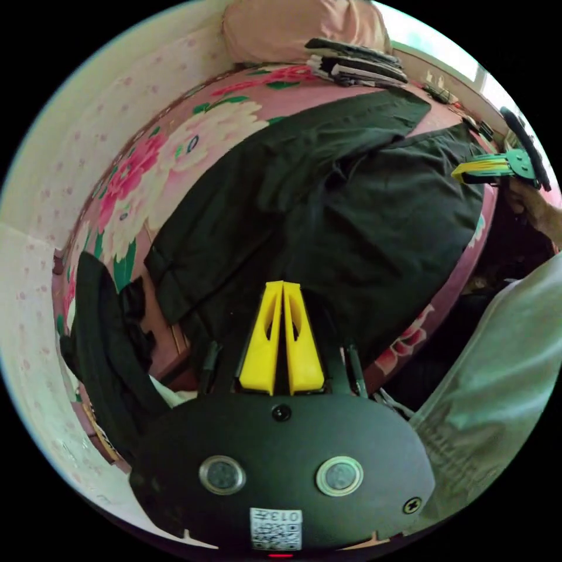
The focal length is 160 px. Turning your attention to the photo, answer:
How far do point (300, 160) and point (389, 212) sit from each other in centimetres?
17.9

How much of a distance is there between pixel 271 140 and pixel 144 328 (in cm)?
49.6

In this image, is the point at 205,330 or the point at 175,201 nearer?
the point at 205,330

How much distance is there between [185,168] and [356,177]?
45.0 cm

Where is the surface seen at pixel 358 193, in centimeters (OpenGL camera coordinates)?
(12.3, 15.2, -23.0)

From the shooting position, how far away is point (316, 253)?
231 mm

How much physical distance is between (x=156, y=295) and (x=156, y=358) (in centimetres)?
13.9

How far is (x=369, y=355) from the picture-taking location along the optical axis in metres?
0.20

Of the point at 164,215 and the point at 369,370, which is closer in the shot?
the point at 369,370

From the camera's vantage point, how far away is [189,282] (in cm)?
25.1

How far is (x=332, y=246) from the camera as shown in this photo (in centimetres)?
22.8

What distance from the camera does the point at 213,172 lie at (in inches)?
11.14

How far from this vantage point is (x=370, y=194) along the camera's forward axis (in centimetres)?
22.6

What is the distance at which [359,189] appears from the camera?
0.756 feet

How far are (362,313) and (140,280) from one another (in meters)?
0.46

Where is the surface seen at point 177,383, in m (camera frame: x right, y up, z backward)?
(-0.212, -0.193, -0.249)

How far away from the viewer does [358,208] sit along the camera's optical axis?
0.23 m

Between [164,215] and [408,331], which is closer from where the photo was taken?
[408,331]

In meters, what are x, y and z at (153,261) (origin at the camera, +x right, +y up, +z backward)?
(-0.261, 0.048, -0.266)

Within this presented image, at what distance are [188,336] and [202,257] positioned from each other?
13.9cm

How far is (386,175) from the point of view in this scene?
8.84 inches
